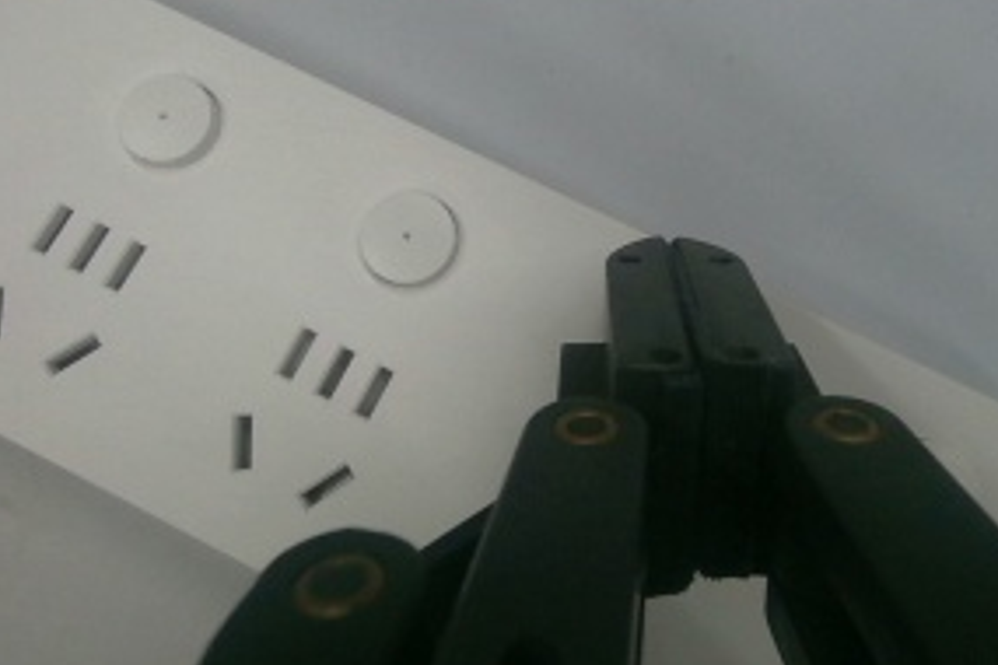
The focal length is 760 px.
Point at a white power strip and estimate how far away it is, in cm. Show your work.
Location: (190, 271)
Opposite edges: (98, 482), (293, 70)
Size in the image = √((293 − 98)² + (482 − 70)²) = 456 px
Actual size ≈ 6.6 cm
Depth = focal length × actual size / size in the image = 760 × 6.6 / 456 = 11.0 cm
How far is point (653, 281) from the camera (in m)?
0.090
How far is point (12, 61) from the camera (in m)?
0.117
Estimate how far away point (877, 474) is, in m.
0.064
